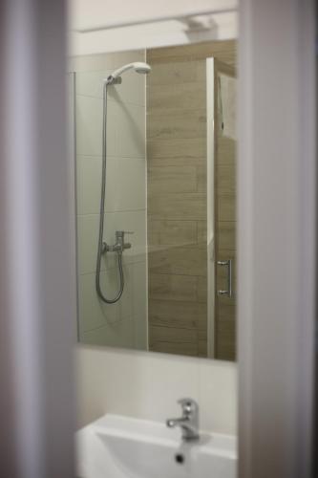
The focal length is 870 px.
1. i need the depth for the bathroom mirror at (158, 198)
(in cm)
260 centimeters.
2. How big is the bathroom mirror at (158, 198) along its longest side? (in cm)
90 centimeters.
